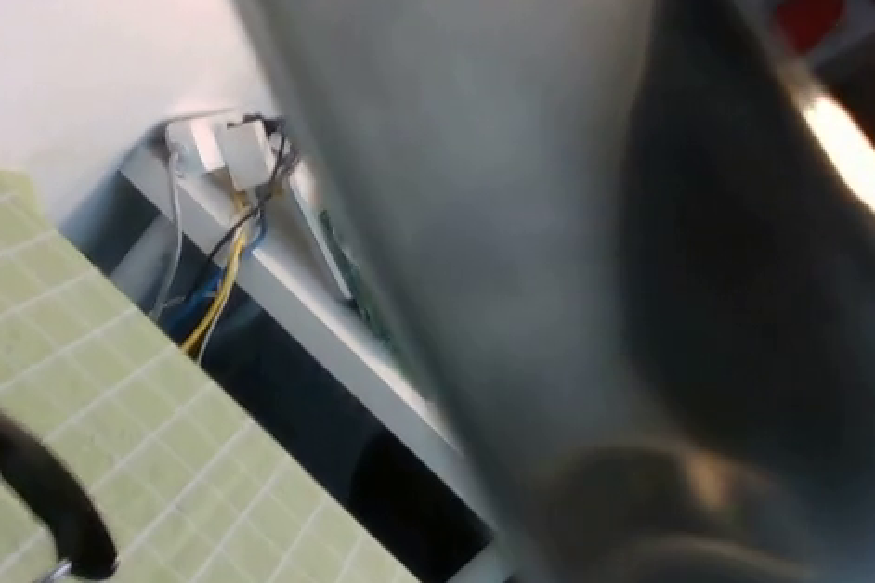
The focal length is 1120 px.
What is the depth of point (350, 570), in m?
0.76
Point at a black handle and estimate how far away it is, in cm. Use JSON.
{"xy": [34, 474], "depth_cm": 36.8}
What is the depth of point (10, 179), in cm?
76.6
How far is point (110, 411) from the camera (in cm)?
69.4
